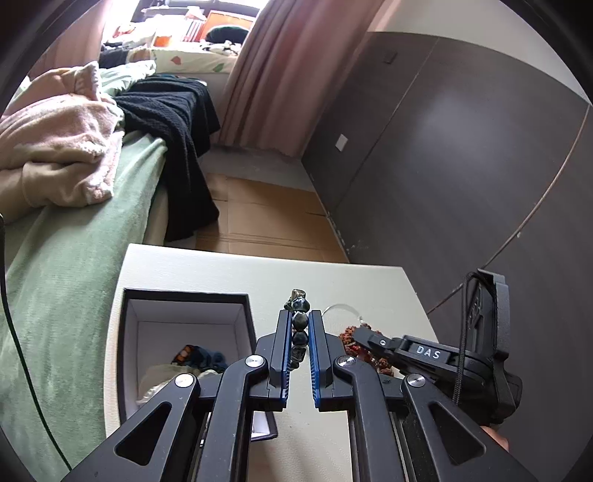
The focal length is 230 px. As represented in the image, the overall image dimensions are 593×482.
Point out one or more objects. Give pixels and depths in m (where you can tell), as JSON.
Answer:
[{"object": "green cover", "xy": [66, 260]}, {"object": "pink fleece", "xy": [55, 148]}, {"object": "dark bead bracelet", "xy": [299, 323]}, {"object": "black jewelry box", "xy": [185, 297], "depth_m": 0.163}, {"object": "black knit garment", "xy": [178, 141], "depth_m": 0.468}]

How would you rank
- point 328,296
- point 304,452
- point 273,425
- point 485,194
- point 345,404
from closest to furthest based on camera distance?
point 345,404 < point 273,425 < point 304,452 < point 328,296 < point 485,194

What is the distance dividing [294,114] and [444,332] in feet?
4.786

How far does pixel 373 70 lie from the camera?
35.88 inches

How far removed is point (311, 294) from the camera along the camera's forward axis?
0.284 meters

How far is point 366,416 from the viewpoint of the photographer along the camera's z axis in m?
0.049

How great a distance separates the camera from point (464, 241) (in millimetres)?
566

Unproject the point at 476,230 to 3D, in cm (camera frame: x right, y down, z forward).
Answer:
(53.4, -8.3, 53.0)

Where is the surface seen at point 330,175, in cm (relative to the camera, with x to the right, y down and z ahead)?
(19.1, -48.6, 127.4)

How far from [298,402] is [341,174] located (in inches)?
46.70

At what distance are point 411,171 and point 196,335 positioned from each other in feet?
2.899

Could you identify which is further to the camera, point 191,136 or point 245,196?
point 245,196

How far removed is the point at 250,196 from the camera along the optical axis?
3.724 feet

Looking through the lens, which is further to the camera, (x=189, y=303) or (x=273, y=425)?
(x=189, y=303)

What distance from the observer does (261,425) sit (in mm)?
134

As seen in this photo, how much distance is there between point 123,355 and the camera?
11.5cm

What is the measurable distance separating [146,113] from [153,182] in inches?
8.39

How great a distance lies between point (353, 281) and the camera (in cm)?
32.8
